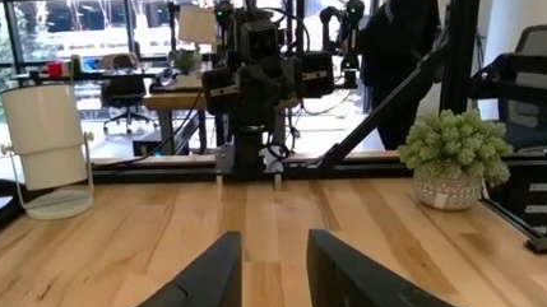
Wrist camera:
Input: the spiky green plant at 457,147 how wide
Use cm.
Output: Approx. 9.2 cm
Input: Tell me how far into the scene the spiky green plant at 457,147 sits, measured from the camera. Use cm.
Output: Approx. 56.0 cm
